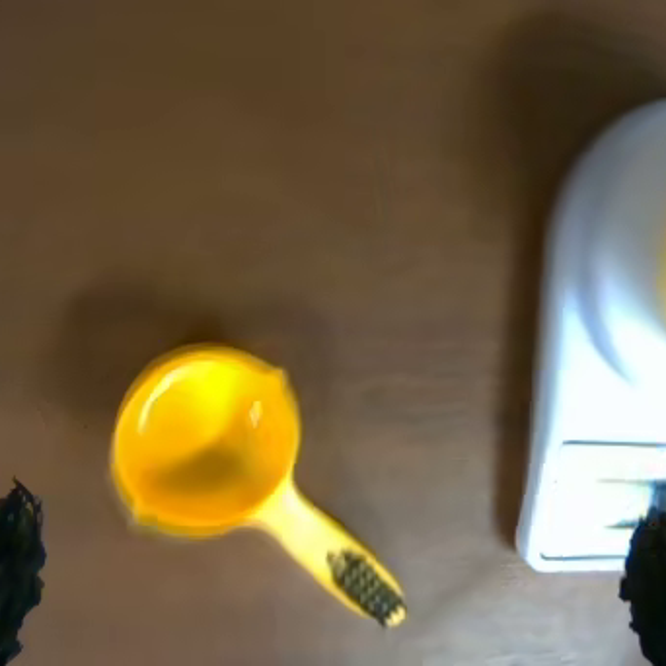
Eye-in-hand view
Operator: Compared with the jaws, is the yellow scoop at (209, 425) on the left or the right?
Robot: left
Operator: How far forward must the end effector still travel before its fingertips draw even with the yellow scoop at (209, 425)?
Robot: 13.3 centimeters
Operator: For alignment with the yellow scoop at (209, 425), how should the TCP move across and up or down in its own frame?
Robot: left: 5.3 centimeters; down: 7.5 centimeters
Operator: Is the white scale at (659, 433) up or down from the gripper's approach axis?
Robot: down
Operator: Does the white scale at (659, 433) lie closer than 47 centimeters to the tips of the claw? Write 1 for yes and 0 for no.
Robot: 1
